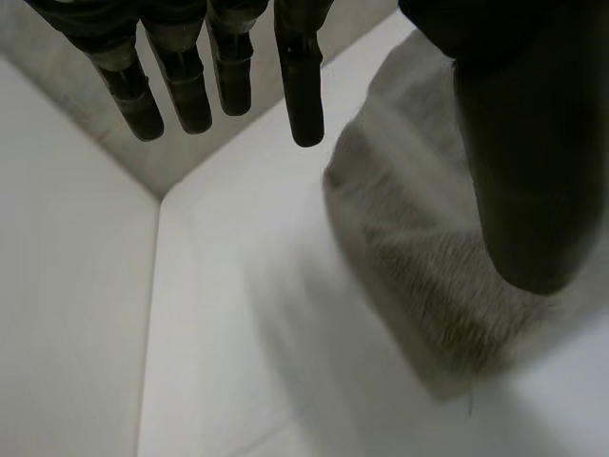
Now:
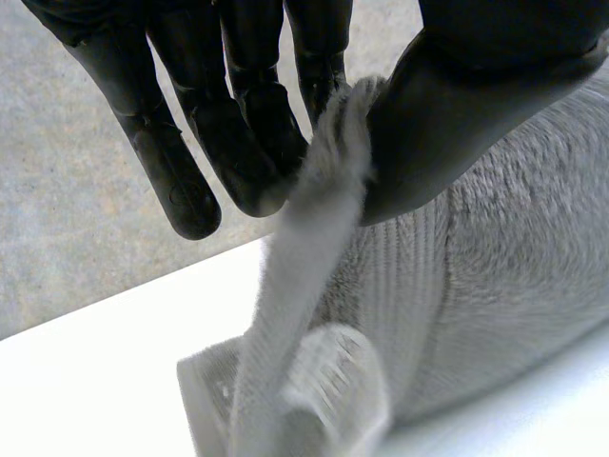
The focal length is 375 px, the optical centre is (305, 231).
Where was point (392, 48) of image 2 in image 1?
out of view
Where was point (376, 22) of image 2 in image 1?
out of view
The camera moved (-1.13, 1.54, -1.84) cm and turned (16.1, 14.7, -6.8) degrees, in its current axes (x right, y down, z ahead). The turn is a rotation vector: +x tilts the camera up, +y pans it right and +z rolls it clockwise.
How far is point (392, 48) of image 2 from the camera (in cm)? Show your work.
Match in image 1: out of view, so can't triangulate
Depth ≈ 81.9 cm
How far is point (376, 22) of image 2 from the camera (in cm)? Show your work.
Match in image 1: out of view, so can't triangulate
Depth ≈ 78.9 cm
